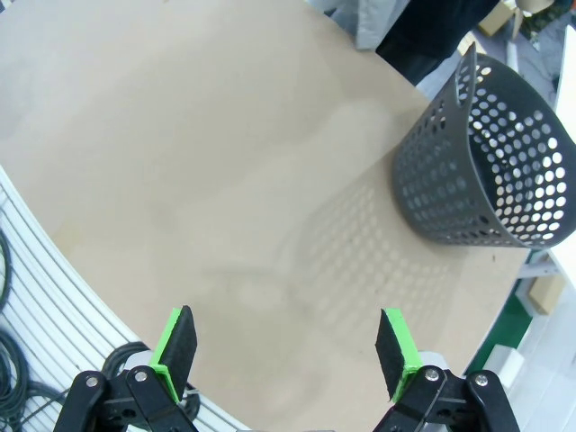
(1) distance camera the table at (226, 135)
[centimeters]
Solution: 44.2 centimeters
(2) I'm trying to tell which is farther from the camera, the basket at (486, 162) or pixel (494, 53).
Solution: Pixel (494, 53)
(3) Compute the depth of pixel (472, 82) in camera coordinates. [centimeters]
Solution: 23.2 centimeters
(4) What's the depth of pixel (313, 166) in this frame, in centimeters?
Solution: 45.8 centimeters
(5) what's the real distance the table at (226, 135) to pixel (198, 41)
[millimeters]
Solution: 184 millimeters
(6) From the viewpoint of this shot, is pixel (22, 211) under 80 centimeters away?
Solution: Yes
